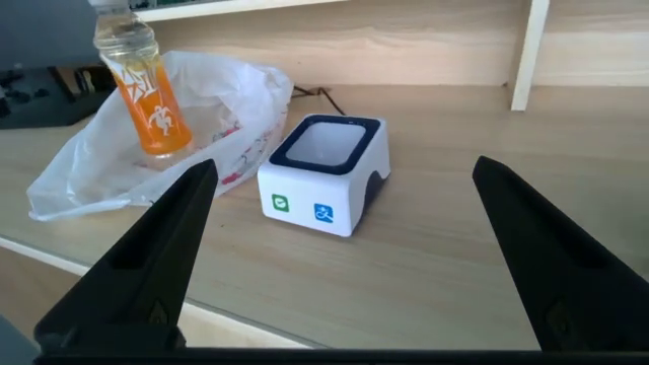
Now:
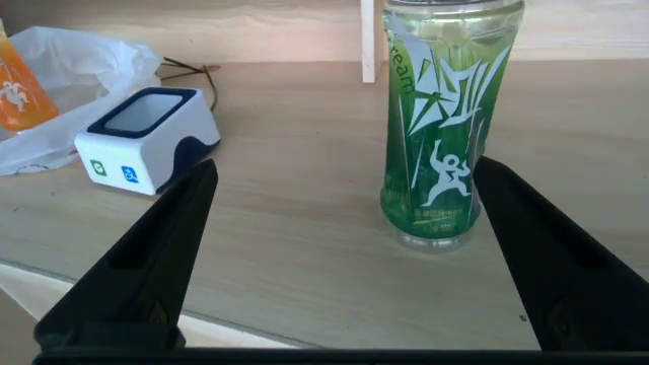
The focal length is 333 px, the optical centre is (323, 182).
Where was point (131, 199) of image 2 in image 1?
[315, 239]
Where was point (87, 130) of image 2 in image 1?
[270, 161]
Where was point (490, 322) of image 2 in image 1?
out of view
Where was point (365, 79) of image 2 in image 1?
[514, 106]
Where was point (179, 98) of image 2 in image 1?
[362, 129]
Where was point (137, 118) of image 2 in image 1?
[320, 149]
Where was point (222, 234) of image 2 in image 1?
[455, 291]
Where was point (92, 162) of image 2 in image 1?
[274, 197]
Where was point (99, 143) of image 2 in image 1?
[293, 178]
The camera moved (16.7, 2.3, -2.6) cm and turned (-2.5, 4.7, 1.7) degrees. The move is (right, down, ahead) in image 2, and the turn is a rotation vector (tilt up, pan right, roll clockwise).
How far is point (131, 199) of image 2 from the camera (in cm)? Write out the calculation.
Match in image 1: (315, 239)
Lens distortion: small
With the camera's turn undone = (315, 239) rotated by (2.5, -4.7, -1.7) degrees = (289, 225)
Shift in x = 289 − 131 = 158 px
Pixels from centre = 289 − 323 = -34 px
Depth = (focal length × move right − pixels from centre × move ahead) / shift = (333 × 16.7 − (-34) × (-2.6)) / 158 = (5561.1 − 88.4) / 158 = 5472.7 / 158 = 34.6 cm
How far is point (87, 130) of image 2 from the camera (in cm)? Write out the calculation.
Match in image 1: (270, 161)
Lens distortion: small
With the camera's turn undone = (270, 161) rotated by (2.5, -4.7, -1.7) degrees = (240, 148)
Shift in x = 240 − 87 = 153 px
Pixels from centre = 240 − 323 = -83 px
Depth = (focal length × move right − pixels from centre × move ahead) / shift = (333 × 16.7 − (-83) × (-2.6)) / 153 = (5561.1 − 215.8) / 153 = 5345.3 / 153 = 34.9 cm
